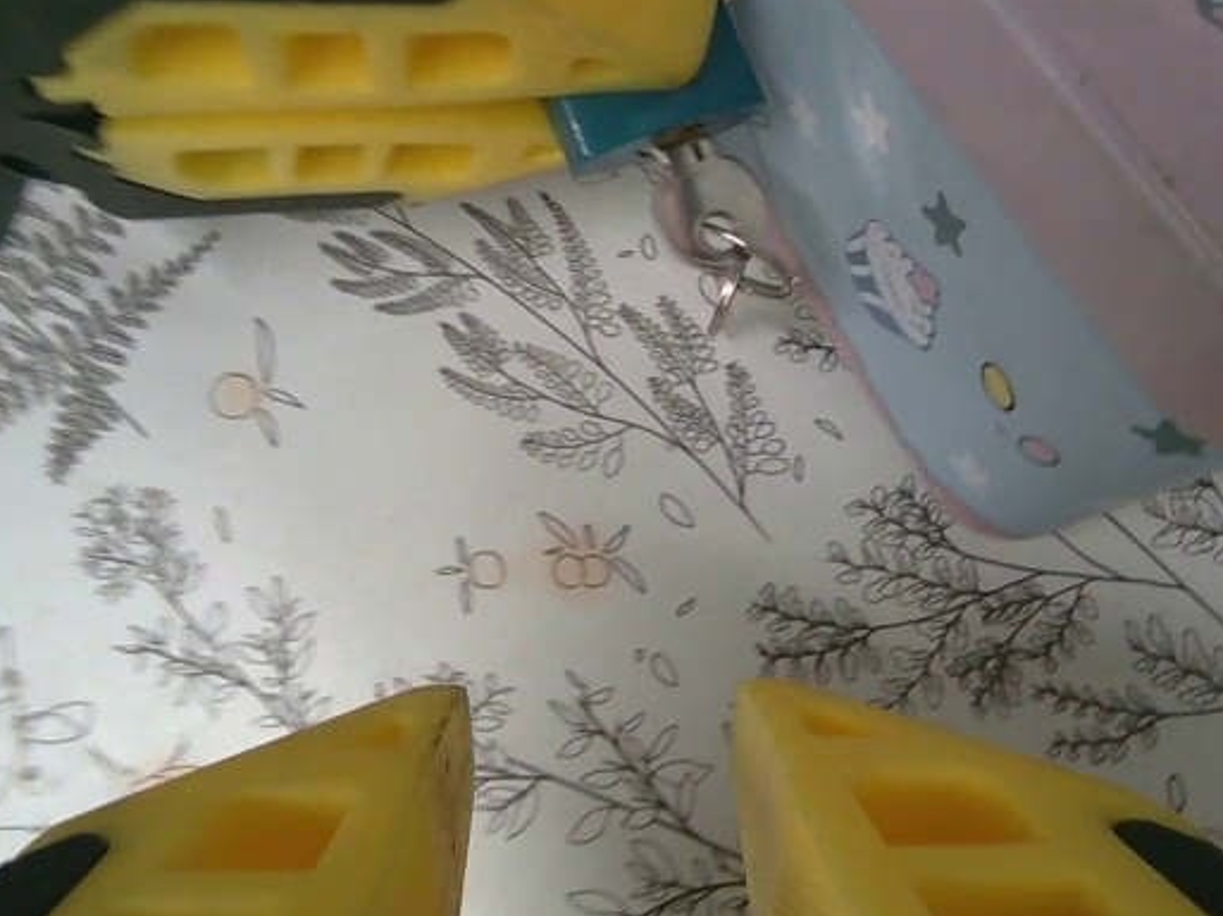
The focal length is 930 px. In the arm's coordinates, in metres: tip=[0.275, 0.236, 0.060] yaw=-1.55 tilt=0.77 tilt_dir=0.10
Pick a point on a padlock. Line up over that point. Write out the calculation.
Padlock: pixel (647, 106)
Going straight down, the gripper lands at: (625, 715)
Error right in the image ≈ 0.007 m
Error up in the image ≈ 0.065 m
Image right, in the arm's axes = (cos(yaw), sin(yaw)) = (cos(-1.55), sin(-1.55)) = (0.021, -1.000)
Image up, in the arm's axes = (-sin(yaw), cos(yaw)) = (1.000, 0.021)
Move = error right × image right + error up × image up = 0.007 × (0.021, -1.000) + 0.065 × (1.000, 0.021) = (0.065, -0.006) m
New position = tip + move = (0.275, 0.236) + (0.065, -0.006) = (0.340, 0.230) m
Length of the move = √(0.065² + (-0.006)²) = 0.065 m
Lined up already (within 0.02 m)? 0.065 ≥ 0.02, so no
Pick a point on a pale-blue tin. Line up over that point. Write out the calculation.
Pale-blue tin: pixel (1059, 110)
Going straight down, the gripper lands at: (625, 715)
Error right in the image ≈ 0.041 m
Error up in the image ≈ 0.048 m
Image right, in the arm's axes = (cos(yaw), sin(yaw)) = (cos(-1.55), sin(-1.55)) = (0.021, -1.000)
Image up, in the arm's axes = (-sin(yaw), cos(yaw)) = (1.000, 0.021)
Move = error right × image right + error up × image up = 0.041 × (0.021, -1.000) + 0.048 × (1.000, 0.021) = (0.049, -0.040) m
New position = tip + move = (0.275, 0.236) + (0.049, -0.040) = (0.324, 0.196) m
Length of the move = √(0.049² + (-0.040)²) = 0.063 m
Lined up already (within 0.02 m)? 0.063 ≥ 0.02, so no
